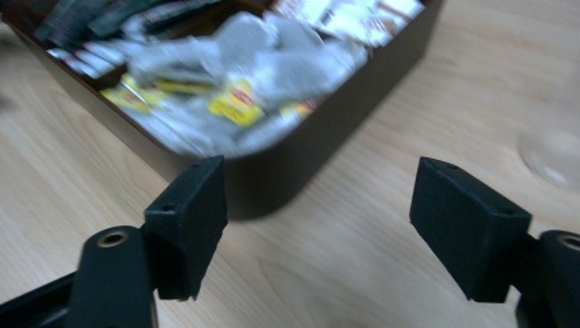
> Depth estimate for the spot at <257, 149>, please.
12.4 centimetres
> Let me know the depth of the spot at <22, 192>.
19.2 centimetres
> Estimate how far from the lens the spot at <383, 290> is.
14.7 centimetres
